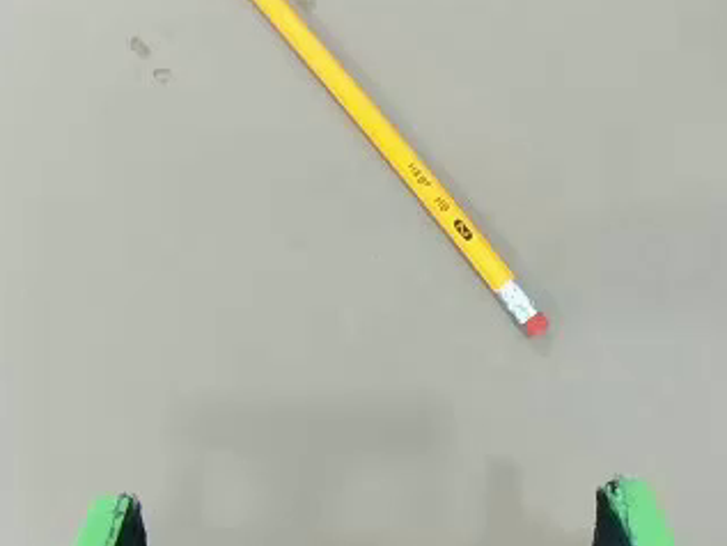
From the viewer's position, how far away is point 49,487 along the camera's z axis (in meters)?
0.254

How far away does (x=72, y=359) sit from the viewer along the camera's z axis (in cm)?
25.8

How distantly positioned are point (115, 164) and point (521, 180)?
5.17 inches

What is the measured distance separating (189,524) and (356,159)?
125mm

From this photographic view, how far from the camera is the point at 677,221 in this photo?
242 mm

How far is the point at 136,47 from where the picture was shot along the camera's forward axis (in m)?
0.271

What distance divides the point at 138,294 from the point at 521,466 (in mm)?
130

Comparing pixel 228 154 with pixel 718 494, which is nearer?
pixel 718 494

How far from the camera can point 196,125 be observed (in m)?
0.264

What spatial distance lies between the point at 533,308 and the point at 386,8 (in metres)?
0.108

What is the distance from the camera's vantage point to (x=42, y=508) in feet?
0.830

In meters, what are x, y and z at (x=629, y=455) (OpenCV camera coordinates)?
(0.079, 0.054, 0.235)

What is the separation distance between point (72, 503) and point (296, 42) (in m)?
0.166

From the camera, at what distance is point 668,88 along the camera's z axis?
248 millimetres

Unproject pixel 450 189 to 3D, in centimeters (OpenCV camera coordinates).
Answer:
(2.7, -2.6, 25.2)

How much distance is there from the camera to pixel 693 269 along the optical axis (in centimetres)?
24.0

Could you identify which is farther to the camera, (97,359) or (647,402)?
(97,359)

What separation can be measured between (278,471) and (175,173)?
0.100 metres

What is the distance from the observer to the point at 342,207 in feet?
0.836

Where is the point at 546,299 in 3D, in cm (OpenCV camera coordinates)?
(5.5, 0.8, 24.4)

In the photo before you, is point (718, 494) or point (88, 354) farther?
point (88, 354)
